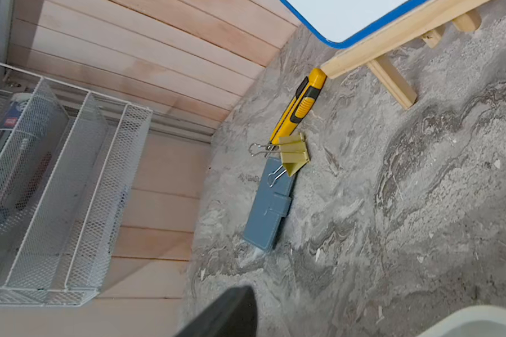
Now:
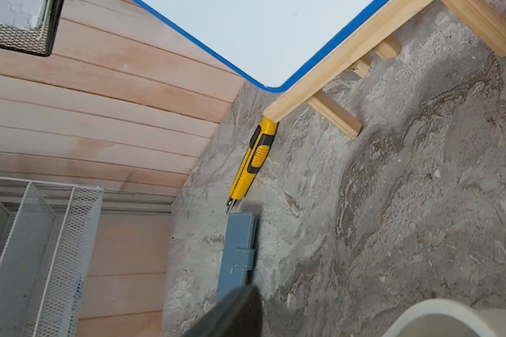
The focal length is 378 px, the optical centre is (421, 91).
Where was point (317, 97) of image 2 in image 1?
[378, 59]
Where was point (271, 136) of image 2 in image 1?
[317, 89]
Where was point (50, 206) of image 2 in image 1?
[104, 117]
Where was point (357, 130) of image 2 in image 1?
[412, 101]
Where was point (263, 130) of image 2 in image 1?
[310, 82]
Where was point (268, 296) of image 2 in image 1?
[297, 245]
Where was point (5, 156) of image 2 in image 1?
[69, 64]
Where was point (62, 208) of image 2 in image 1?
[114, 121]
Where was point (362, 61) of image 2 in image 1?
[437, 30]
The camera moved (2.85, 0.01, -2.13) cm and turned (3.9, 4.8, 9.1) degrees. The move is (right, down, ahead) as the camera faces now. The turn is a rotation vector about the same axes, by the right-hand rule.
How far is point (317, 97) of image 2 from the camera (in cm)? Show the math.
Same point in image 1: (378, 59)
Lens distortion: small
Corrected for the turn = (378, 59) rotated by (-3.9, -4.8, -9.1) degrees = (343, 94)
Shift in x = 343 − 317 = 26 px
Pixels from centre = 343 − 421 = -78 px
Depth = (focal length × move right − pixels from centre × move ahead) ÷ shift = (378 × 2.85 − (-78) × (-2.13)) ÷ 26 = (1077.3 − 166.14) ÷ 26 = 911.16 ÷ 26 = 35.0 cm
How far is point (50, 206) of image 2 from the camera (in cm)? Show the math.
Same point in image 1: (104, 117)
Lens distortion: small, but non-square pixels can throw off triangulation
Depth ≈ 74.1 cm
